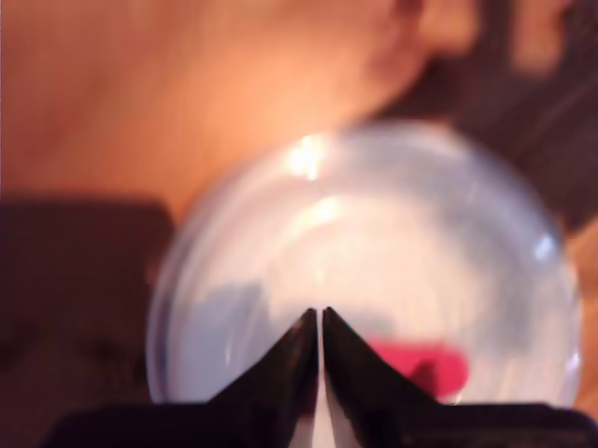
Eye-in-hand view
- If you measured straight from the dome near column 374, row 271 to point column 471, row 161 with a ruler, what would you get? Tell me briefly.
- Close to 2.9 inches.
- What distance separates the dome near column 374, row 271 from the camera? Tell me briefly.
- 8.1 inches.
- At what distance from the camera does point column 557, row 186 appear? Answer in a sentence.
- I'd say 8.8 inches.
- Along the viewing direction, how far away is point column 377, row 58? Tell me briefly.
- 7.9 inches.
- In this picture, how far from the camera is point column 49, row 374? Tell me briefly.
- Looks like 7.7 inches.
